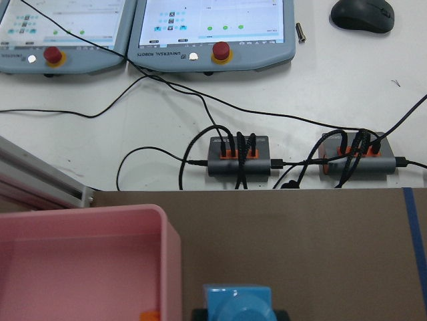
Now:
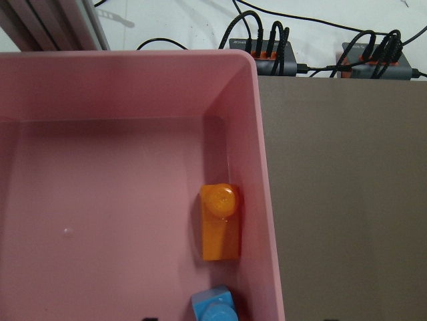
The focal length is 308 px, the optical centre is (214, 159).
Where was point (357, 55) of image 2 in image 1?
[336, 148]
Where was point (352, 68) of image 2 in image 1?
[328, 162]
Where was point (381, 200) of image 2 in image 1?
out of view
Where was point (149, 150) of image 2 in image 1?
[110, 268]
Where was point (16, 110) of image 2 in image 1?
[6, 236]
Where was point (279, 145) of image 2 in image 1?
[229, 261]
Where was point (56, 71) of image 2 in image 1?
[18, 222]
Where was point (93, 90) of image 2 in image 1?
[54, 227]
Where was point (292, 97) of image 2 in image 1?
[245, 211]
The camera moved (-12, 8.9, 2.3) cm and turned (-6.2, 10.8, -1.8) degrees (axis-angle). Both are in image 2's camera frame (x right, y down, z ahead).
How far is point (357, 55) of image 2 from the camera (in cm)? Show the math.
Same point in image 1: (336, 148)
Lens distortion: small
With the camera's turn undone = (336, 148) rotated by (6.2, -10.8, 1.8) degrees = (274, 119)
Disparity in x = 274 - 357 = -83 px
Pixels from centre = 274 - 214 = 60 px
Depth = (focal length × move right - pixels from centre × move ahead) / disparity = (308 × (-12) - 60 × 2.3) / (-83) = (-3696 - 138) / (-83) = -3834 / (-83) = 46.2 cm
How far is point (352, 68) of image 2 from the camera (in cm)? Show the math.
Same point in image 1: (328, 162)
Lens distortion: small
With the camera's turn undone = (328, 162) rotated by (6.2, -10.8, 1.8) degrees = (266, 132)
Disparity in x = 266 - 352 = -86 px
Pixels from centre = 266 - 214 = 52 px
Depth = (focal length × move right - pixels from centre × move ahead) / disparity = (308 × (-12) - 52 × 2.3) / (-86) = (-3696 - 119.6) / (-86) = -3815.6 / (-86) = 44.4 cm
